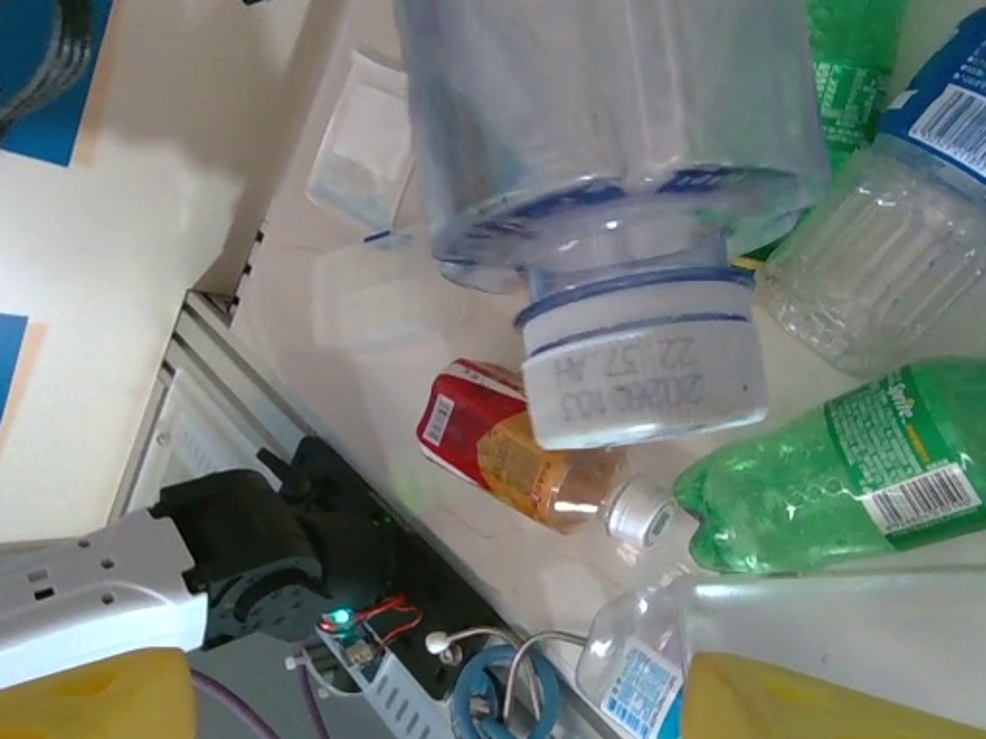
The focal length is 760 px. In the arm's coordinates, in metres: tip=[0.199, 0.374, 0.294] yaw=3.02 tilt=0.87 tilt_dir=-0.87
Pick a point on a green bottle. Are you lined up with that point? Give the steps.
Green bottle: at (925, 455)
Where the gripper would land if lowered vertically: (863, 551)
Offset right in the image ≈ 0.021 m
Offset up in the image ≈ 0.033 m
Image right, in the arm's axes = (cos(yaw), sin(yaw)) = (cos(3.02), sin(3.02)) = (-0.993, 0.121)
Image up, in the arm's axes = (-sin(yaw), cos(yaw)) = (-0.121, -0.993)
Move = offset right · image right + offset up · image up = 0.021 · (-0.993, 0.121) + 0.033 · (-0.121, -0.993) = (-0.025, -0.030) m
Target = tip + move = (0.199, 0.374) + (-0.025, -0.030) = (0.174, 0.344) m
Length of the move = √((-0.025)² + (-0.030)²) = 0.039 m
Lined up (within 0.02 m)? 0.039 ≥ 0.02, so no
